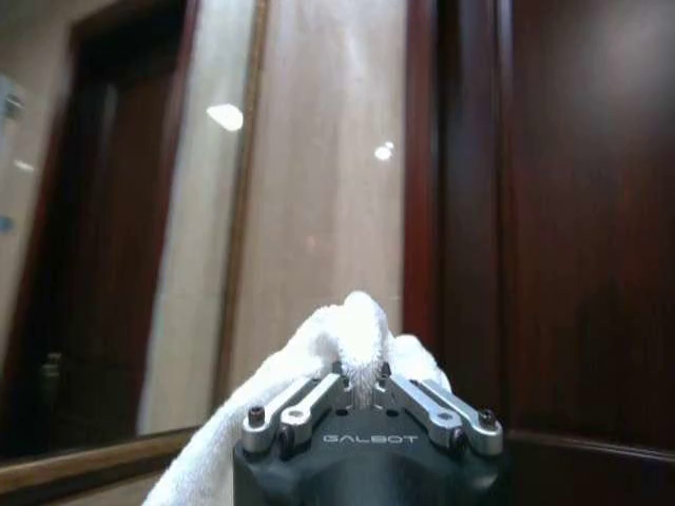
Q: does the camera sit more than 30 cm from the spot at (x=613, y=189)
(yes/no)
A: Yes.
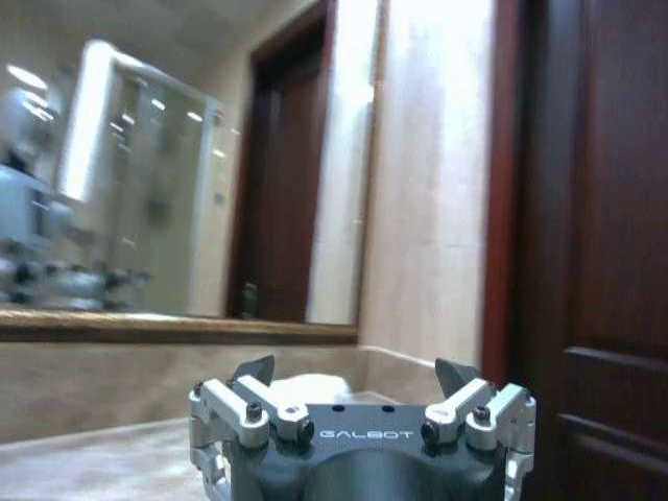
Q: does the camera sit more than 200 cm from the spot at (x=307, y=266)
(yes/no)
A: No.
